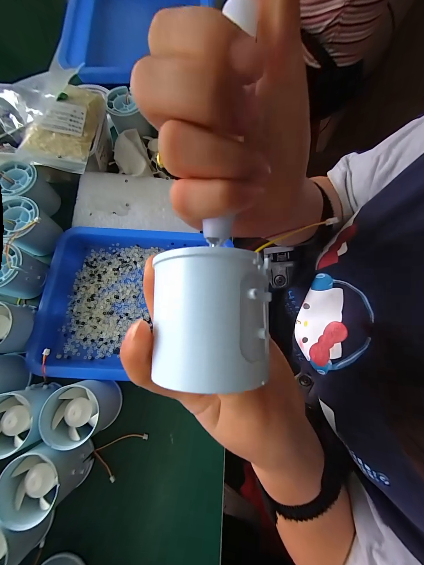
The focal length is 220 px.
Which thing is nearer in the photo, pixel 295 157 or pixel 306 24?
pixel 295 157

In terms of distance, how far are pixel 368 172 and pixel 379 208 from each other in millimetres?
51

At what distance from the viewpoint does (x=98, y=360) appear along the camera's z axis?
24.9cm

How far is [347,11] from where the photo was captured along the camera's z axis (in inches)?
19.49

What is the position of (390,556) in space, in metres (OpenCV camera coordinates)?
(0.123, 0.189, 0.150)

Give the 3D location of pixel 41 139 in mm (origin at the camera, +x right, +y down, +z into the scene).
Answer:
(-197, -166, 252)

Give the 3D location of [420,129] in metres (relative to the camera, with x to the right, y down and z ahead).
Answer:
(0.176, -0.129, 0.183)

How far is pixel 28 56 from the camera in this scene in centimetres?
85.7

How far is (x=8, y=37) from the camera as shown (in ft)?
2.516

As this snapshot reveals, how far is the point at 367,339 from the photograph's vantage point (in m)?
0.168

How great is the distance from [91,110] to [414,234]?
359mm

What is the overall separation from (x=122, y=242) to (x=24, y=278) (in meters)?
0.111

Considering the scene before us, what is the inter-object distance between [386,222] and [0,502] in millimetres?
387

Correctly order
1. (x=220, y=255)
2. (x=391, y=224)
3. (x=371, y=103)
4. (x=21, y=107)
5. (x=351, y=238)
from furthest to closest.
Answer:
(x=371, y=103) > (x=21, y=107) > (x=351, y=238) > (x=391, y=224) > (x=220, y=255)

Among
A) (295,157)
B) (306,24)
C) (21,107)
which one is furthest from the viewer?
(306,24)

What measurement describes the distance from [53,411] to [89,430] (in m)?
0.039

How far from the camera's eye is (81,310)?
265 millimetres

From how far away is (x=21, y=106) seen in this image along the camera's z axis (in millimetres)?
248

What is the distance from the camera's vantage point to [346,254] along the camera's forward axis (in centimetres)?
19.5

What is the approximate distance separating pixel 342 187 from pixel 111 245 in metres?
0.285

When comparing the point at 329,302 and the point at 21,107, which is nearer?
the point at 329,302

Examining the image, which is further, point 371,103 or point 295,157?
point 371,103

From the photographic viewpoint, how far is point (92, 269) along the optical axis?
0.280 m
